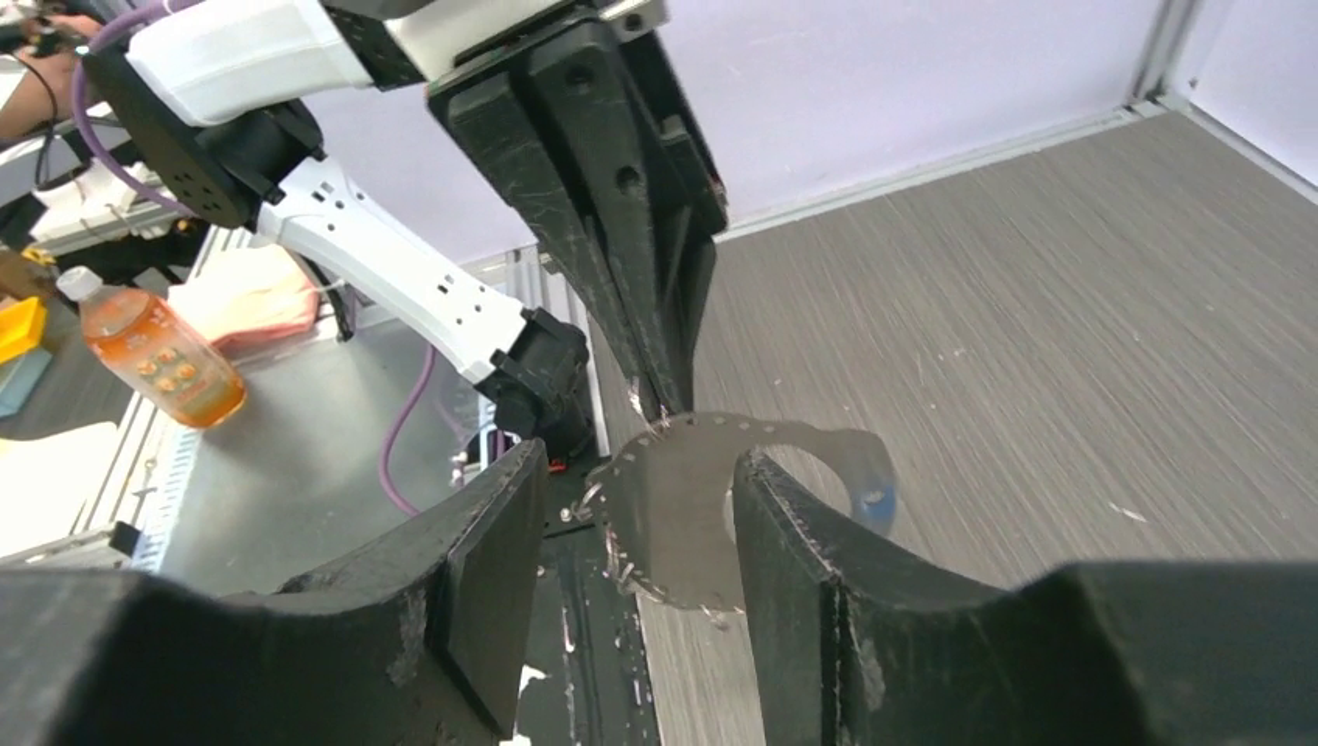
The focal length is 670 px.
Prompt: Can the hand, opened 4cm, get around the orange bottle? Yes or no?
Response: No

